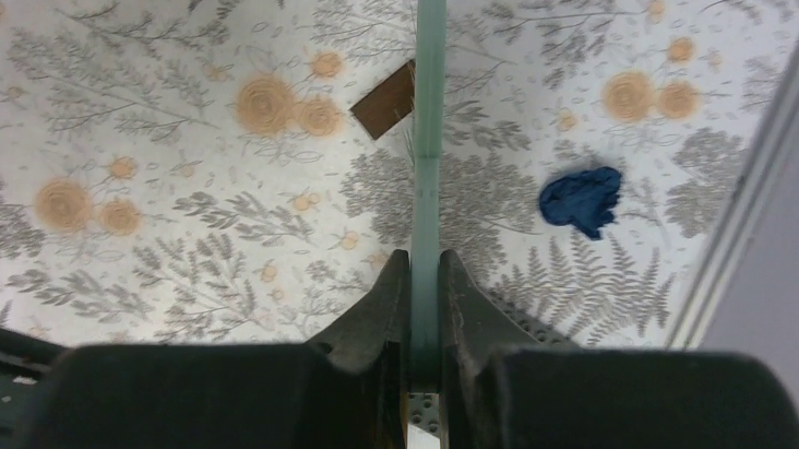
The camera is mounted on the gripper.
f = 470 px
What distance separates the dark blue scrap from the camera? Give it in cm. No need to be exact. Spell it out.
Thirty-six centimetres.

How far should the jaws open to grab the dark blue scrap? Give it in cm. No need to be exact. Spell it out.
Five centimetres.

